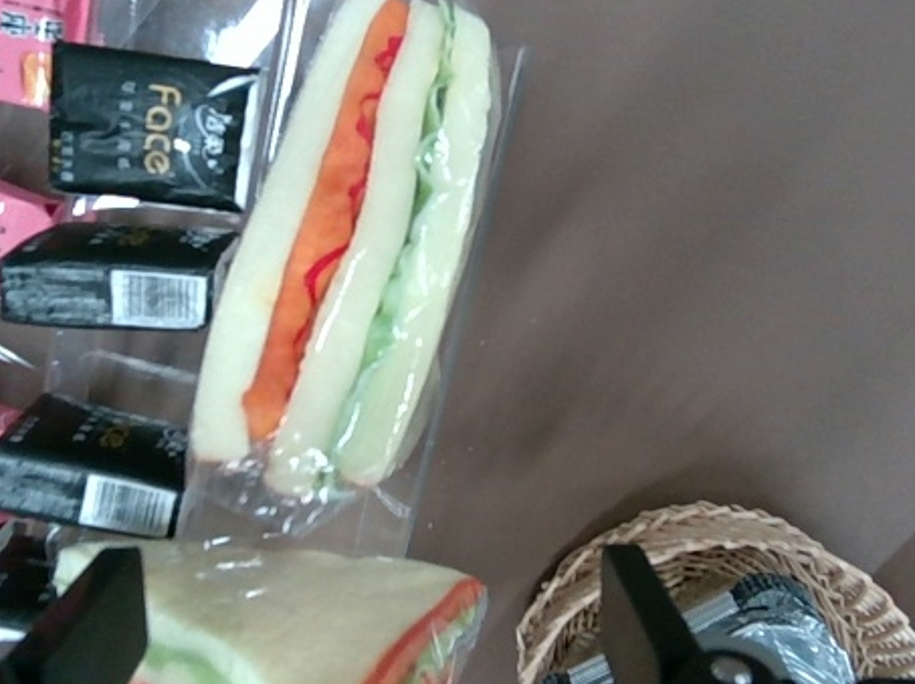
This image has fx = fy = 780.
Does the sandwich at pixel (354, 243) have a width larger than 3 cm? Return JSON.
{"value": true}

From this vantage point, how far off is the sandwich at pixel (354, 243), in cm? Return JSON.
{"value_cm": 18.8}

